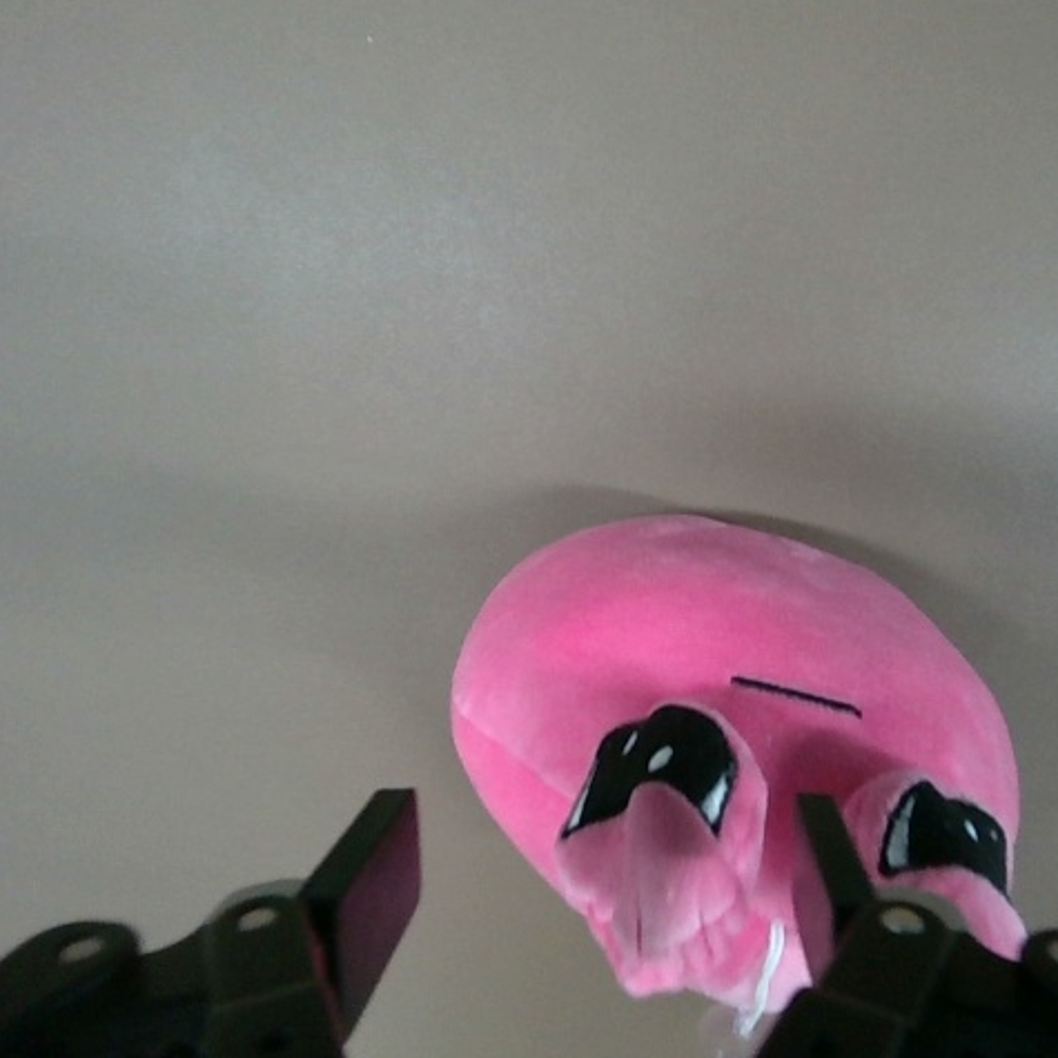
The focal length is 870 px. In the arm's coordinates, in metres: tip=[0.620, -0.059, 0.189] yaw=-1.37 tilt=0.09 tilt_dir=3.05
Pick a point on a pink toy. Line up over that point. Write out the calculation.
Pink toy: at (698, 660)
Going straight down, the gripper lands at: (612, 800)
Error right in the picture ≈ 0.020 m
Error up in the picture ≈ 0.016 m
Picture right, in the arm's axes = (cos(yaw), sin(yaw)) = (cos(-1.37), sin(-1.37)) = (0.199, -0.980)
Picture up, in the arm's axes = (-sin(yaw), cos(yaw)) = (0.980, 0.199)
Move = error right × picture right + error up × picture up = 0.020 × (0.199, -0.980) + 0.016 × (0.980, 0.199) = (0.020, -0.016) m
New position = tip + move = (0.620, -0.059) + (0.020, -0.016) = (0.640, -0.075) m
Distance to move = √(0.020² + (-0.016)²) = 0.026 m
Lined up before the move (within 0.02 m)? 0.026 ≥ 0.02, so no
